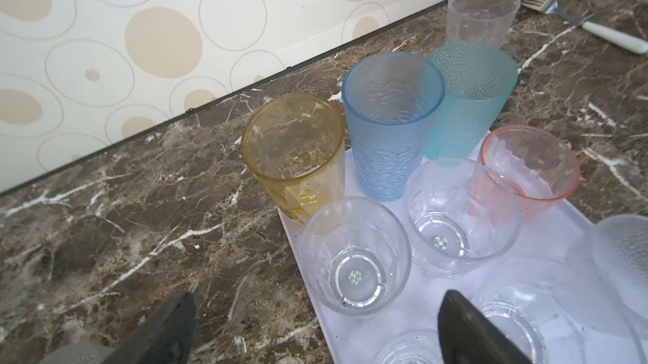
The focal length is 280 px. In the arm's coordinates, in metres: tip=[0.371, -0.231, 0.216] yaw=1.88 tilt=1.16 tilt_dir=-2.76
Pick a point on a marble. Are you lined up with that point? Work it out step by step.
Marble: pixel (155, 219)
Spot straight below the gripper: (350, 363)
Offset right in the image ~ -0.243 m
Offset up in the image ~ 0.148 m
Image right, in the arm's axes = (cos(yaw), sin(yaw)) = (cos(1.88), sin(1.88)) = (-0.304, 0.953)
Image up, in the arm's axes = (-sin(yaw), cos(yaw)) = (-0.953, -0.304)
Move = offset right * image right + offset up * image up = -0.243 * (-0.304, 0.953) + 0.148 * (-0.953, -0.304) = (-0.067, -0.277) m
Target = tip + move = (0.371, -0.231) + (-0.067, -0.277) = (0.304, -0.508) m
Distance to move = sqrt((-0.067)**2 + (-0.277)**2) = 0.285 m
Lined up (within 0.02 m)? 0.285 >= 0.02, so no
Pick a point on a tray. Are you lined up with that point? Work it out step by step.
Tray: pixel (421, 296)
Spot straight below the gripper: (350, 363)
Offset right in the image ~ 0.072 m
Offset up in the image ~ 0.046 m
Image right, in the arm's axes = (cos(yaw), sin(yaw)) = (cos(1.88), sin(1.88)) = (-0.304, 0.953)
Image up, in the arm's axes = (-sin(yaw), cos(yaw)) = (-0.953, -0.304)
Move = offset right * image right + offset up * image up = 0.072 * (-0.304, 0.953) + 0.046 * (-0.953, -0.304) = (-0.066, 0.055) m
Target = tip + move = (0.371, -0.231) + (-0.066, 0.055) = (0.305, -0.176) m
Distance to move = sqrt((-0.066)**2 + 0.055**2) = 0.086 m
Lined up (within 0.02 m)? 0.086 >= 0.02, so no
